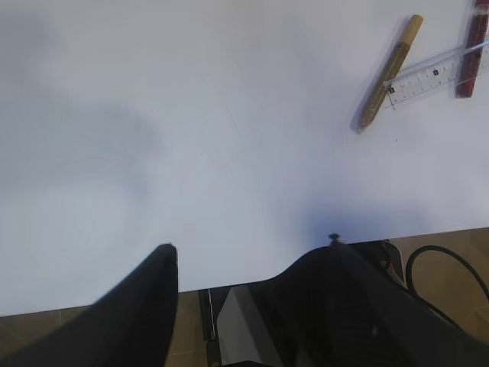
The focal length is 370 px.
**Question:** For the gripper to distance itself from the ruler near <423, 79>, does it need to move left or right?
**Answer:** left

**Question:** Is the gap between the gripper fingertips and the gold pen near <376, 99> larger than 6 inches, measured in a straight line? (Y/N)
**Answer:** Y

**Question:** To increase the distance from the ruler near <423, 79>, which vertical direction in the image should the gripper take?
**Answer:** down

